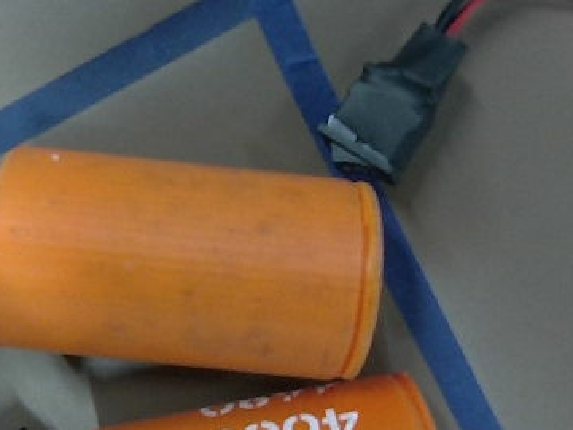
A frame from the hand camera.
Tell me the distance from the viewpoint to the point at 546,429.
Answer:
21 cm
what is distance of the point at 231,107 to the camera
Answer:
19 cm
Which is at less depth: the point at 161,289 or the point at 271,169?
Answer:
The point at 161,289
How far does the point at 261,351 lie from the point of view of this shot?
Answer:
15 cm
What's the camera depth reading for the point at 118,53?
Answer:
18 cm
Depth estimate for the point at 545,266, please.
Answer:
20 cm
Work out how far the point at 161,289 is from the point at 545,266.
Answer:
11 cm
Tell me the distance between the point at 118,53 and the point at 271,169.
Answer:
5 cm
